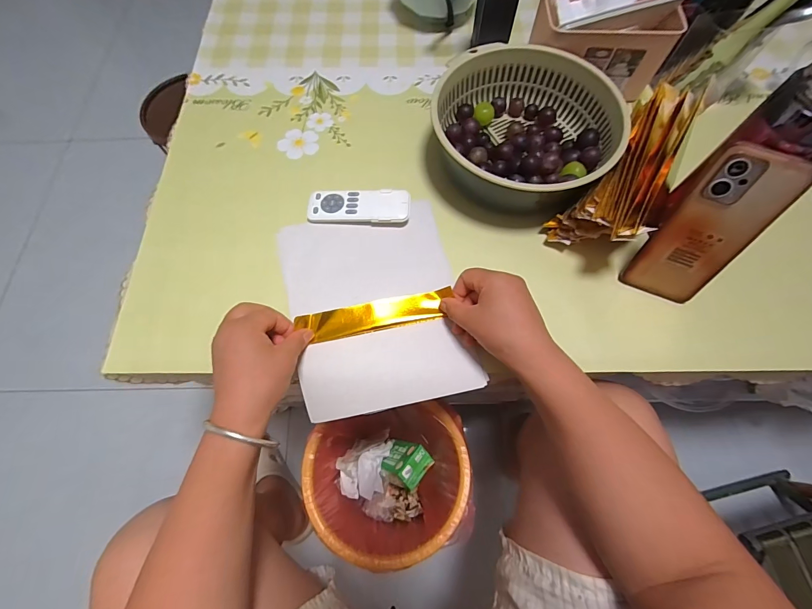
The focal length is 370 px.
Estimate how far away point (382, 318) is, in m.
0.403
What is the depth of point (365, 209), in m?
0.454
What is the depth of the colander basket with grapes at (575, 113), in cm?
46.2
